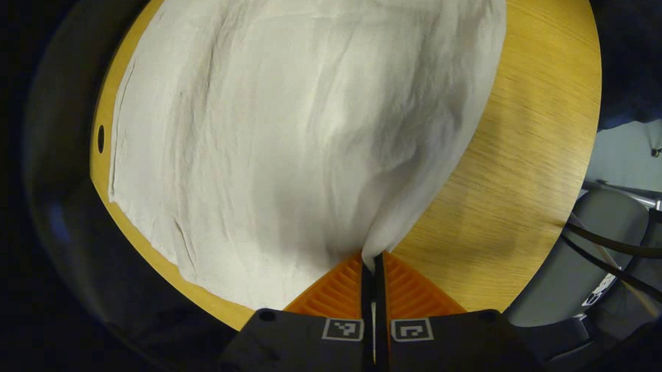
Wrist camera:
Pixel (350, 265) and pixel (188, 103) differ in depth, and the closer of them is pixel (350, 265).
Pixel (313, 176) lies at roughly 5.8 inches from the camera.
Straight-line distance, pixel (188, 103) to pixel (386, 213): 7.3 inches.
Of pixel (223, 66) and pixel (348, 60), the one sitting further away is pixel (223, 66).
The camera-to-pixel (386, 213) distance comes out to 5.4 inches.
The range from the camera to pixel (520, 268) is 4.8 inches.
